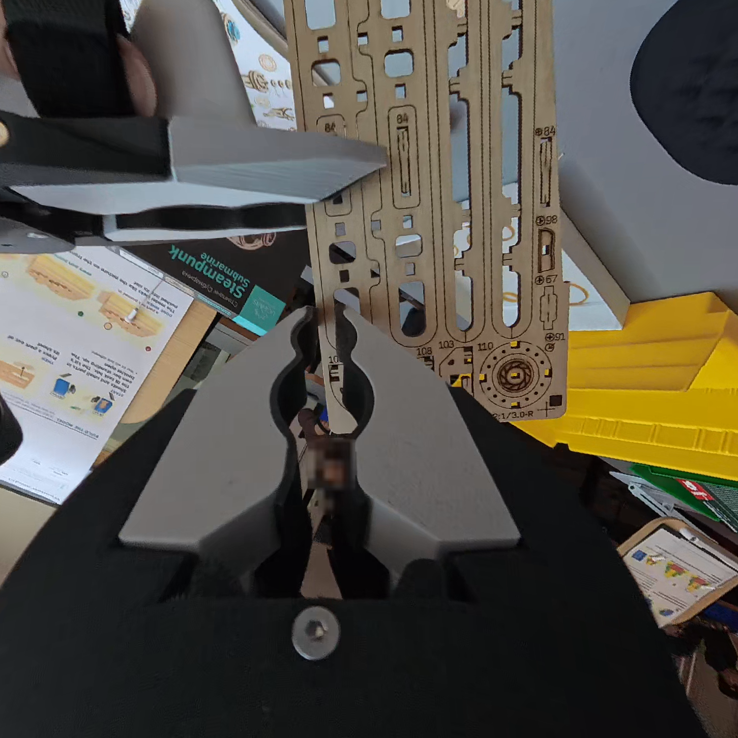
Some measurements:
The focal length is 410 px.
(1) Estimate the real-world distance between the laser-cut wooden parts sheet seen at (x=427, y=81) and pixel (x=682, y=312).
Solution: Straight line: 363 mm.
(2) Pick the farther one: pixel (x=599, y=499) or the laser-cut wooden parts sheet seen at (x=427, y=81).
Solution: Probably pixel (x=599, y=499).
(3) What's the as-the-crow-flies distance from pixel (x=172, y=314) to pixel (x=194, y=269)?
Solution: Looks like 123 mm.
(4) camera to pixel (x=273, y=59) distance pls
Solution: Depth: 296 mm.
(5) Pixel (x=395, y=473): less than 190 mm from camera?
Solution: Yes.
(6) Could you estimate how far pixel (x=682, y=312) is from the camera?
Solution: The depth is 386 mm.
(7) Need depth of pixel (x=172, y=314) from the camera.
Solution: 496 mm, roughly.
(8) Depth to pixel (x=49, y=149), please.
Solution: The camera is 85 mm from pixel (x=49, y=149).
